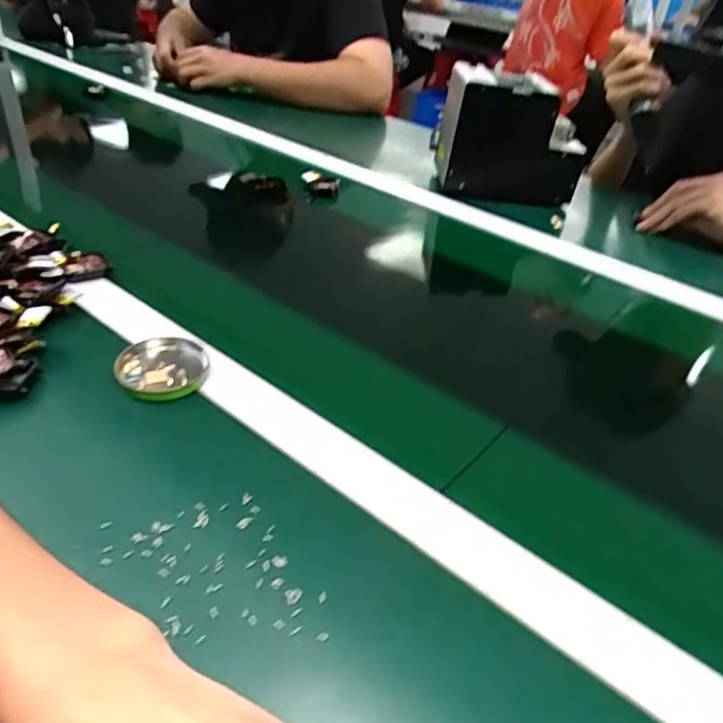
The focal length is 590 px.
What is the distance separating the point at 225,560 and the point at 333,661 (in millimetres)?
80

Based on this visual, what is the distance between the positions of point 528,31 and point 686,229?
6.961 feet

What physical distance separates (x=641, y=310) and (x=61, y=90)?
1070 millimetres

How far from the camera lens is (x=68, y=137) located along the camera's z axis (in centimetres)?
174.2

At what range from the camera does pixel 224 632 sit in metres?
0.291

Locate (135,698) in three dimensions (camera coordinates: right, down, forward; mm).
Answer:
(-74, 111, 194)

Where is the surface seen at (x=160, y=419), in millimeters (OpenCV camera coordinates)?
(-139, 40, 409)

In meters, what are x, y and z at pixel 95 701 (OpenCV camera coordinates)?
(-0.085, 0.108, 0.188)

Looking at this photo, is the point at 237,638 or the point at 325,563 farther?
the point at 325,563

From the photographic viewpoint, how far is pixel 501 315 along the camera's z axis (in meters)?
0.910

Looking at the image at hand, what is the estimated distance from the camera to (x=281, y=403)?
43.4 cm

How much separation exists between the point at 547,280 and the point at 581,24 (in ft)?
6.902

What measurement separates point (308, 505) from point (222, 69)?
0.814 metres

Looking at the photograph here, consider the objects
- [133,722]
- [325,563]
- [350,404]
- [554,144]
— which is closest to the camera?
[133,722]

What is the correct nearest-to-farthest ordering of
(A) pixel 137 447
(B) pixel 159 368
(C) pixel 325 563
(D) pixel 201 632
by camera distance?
(D) pixel 201 632 → (C) pixel 325 563 → (A) pixel 137 447 → (B) pixel 159 368

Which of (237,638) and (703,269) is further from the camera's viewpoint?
(703,269)

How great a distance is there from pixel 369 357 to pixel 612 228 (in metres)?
0.628

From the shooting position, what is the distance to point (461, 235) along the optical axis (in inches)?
32.06

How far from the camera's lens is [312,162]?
36.54 inches

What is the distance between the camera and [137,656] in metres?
0.208

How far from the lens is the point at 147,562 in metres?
0.318

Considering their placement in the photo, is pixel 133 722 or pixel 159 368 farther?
pixel 159 368

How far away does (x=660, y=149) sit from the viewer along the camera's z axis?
3.021 feet
